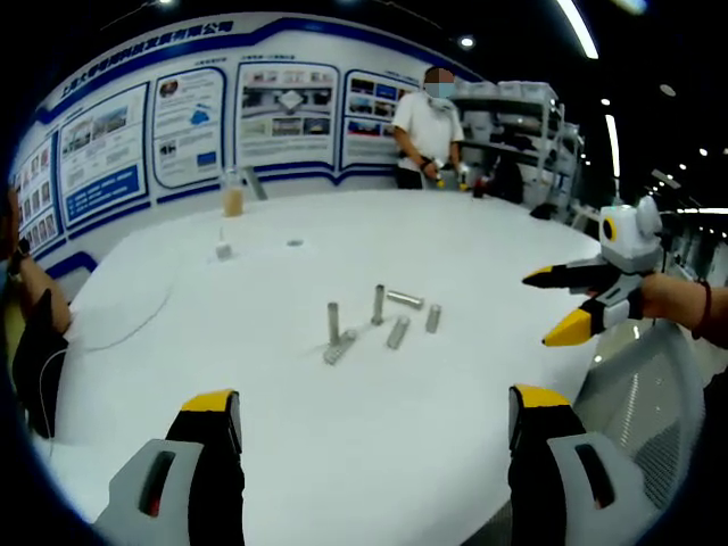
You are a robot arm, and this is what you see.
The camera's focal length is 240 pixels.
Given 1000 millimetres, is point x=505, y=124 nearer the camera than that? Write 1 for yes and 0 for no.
0
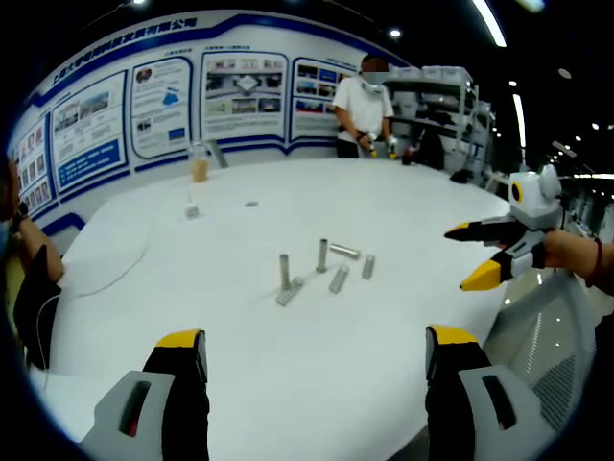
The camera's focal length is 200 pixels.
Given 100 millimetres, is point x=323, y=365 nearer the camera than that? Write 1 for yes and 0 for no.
0
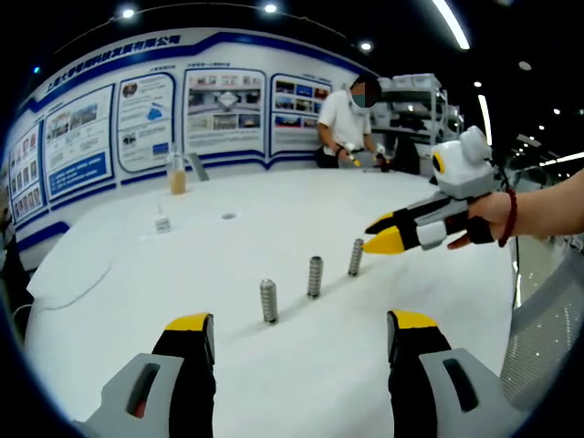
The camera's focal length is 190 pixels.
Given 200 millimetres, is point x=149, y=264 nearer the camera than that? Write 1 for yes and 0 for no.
0
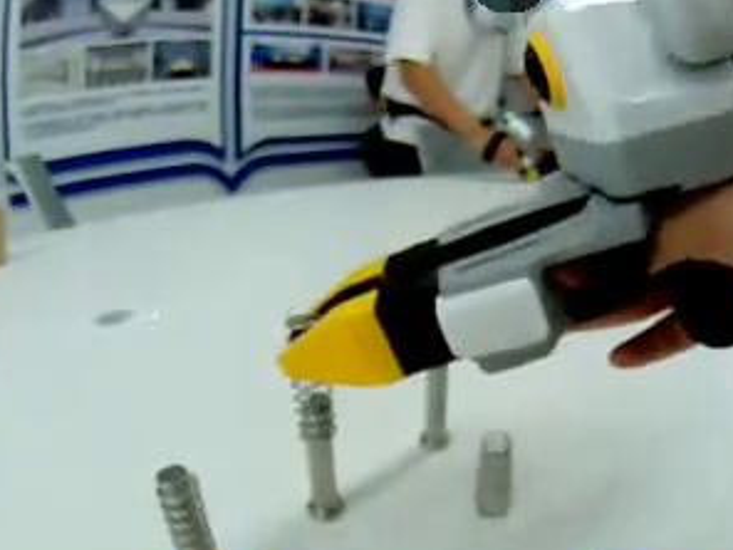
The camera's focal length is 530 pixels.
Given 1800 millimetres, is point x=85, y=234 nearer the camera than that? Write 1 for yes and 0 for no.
1
